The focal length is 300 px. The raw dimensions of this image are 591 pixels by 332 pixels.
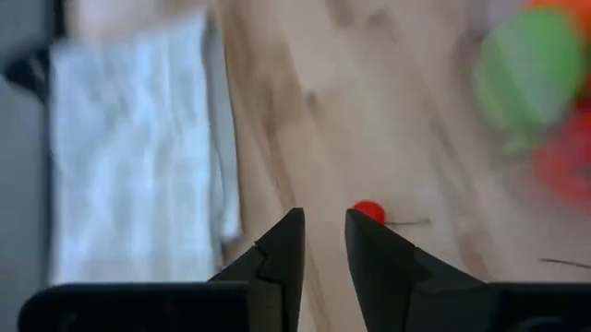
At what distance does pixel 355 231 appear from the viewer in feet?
0.291

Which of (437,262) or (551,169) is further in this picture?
(551,169)

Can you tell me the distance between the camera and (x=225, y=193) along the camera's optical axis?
240 mm

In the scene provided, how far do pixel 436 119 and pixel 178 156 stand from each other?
20.8cm

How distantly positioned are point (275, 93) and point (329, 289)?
0.166 m

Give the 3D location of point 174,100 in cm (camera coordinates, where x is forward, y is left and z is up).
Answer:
(26.1, 10.9, 6.0)

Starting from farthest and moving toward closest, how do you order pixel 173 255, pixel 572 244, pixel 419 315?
pixel 173 255 → pixel 572 244 → pixel 419 315

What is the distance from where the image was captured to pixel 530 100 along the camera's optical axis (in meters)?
0.160

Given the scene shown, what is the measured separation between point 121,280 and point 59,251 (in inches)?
3.19

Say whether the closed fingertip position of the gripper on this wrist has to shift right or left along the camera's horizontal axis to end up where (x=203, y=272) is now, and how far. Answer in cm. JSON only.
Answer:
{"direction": "left", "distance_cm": 8.3}

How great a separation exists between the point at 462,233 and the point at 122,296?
20.6 cm

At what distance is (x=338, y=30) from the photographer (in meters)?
0.258

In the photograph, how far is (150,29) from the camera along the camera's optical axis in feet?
1.109

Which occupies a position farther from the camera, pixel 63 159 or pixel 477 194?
pixel 63 159

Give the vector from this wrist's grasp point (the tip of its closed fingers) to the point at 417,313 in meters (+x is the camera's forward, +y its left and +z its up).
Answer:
(-0.055, -0.012, -0.007)

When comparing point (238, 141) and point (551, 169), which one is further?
point (238, 141)

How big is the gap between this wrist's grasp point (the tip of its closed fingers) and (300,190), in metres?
0.128

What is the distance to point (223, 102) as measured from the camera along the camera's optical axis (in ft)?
0.884

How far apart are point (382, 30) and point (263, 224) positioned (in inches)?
7.31

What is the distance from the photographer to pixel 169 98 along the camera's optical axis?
26.4cm

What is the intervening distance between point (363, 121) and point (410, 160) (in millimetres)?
47

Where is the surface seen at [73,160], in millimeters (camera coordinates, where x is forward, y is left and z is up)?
(288, 219, 9)

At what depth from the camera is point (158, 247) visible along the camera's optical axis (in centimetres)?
24.6

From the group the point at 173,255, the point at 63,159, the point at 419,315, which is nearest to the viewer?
the point at 419,315

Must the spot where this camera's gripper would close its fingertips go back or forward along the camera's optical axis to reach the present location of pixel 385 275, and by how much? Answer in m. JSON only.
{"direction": "back", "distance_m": 0.041}

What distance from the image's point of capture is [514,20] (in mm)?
175

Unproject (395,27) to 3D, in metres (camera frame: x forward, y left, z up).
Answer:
(0.241, -0.079, 0.115)
